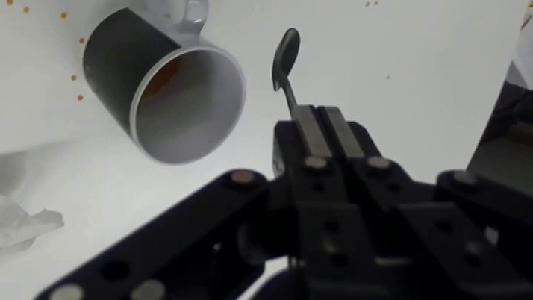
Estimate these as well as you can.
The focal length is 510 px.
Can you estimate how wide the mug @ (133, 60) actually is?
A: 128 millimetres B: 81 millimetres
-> B: 81 millimetres
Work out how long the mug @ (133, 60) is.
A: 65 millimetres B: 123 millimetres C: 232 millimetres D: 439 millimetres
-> B: 123 millimetres
